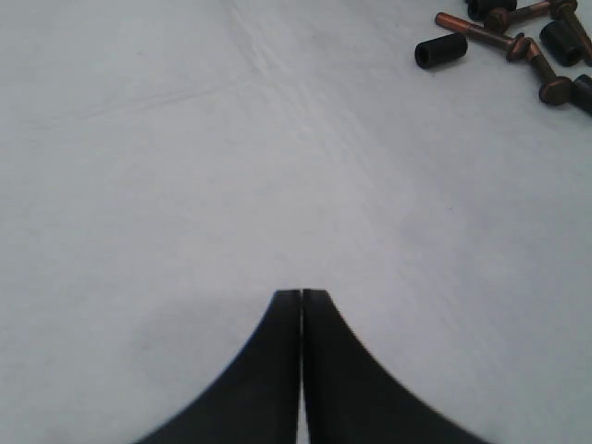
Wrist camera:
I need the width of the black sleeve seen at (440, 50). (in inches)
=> 0.8 in
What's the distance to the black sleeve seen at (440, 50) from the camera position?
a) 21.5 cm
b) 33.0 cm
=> b)
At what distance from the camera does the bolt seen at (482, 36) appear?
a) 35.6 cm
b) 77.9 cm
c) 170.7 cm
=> a)
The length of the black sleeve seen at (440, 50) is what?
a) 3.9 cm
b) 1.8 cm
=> a)
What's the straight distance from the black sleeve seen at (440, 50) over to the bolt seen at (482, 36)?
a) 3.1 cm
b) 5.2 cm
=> b)
